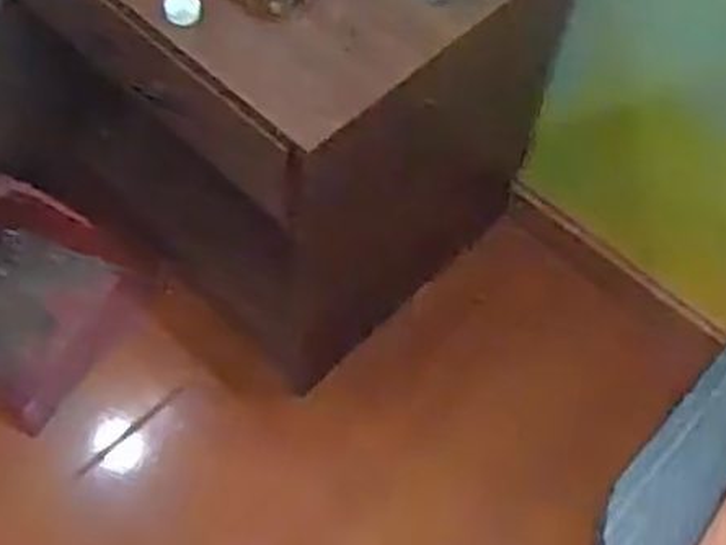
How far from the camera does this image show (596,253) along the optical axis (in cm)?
110.1

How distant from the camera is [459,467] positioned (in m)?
1.128

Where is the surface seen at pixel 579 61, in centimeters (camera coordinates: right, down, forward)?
(23.1, -22.5, 105.3)

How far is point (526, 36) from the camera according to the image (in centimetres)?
109.8

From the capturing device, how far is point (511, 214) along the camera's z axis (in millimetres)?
1125

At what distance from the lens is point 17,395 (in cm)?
122.7

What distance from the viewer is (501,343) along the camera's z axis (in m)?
1.125

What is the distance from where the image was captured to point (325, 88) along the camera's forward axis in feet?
2.848

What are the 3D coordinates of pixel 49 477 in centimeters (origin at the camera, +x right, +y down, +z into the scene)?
(-39.3, 25.5, 126.7)

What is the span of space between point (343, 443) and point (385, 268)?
0.204 metres

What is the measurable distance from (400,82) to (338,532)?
1.723 ft

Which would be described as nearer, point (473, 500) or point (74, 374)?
point (473, 500)

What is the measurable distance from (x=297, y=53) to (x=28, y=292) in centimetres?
60.5

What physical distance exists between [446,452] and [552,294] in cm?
21.2

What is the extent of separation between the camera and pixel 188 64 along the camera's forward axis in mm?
839

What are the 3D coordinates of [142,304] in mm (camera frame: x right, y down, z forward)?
(-282, 40, 1278)

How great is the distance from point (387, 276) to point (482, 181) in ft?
0.531

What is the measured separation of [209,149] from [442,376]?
0.383 m

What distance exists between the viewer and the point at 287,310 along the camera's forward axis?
105.3 cm

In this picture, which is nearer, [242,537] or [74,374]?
[242,537]
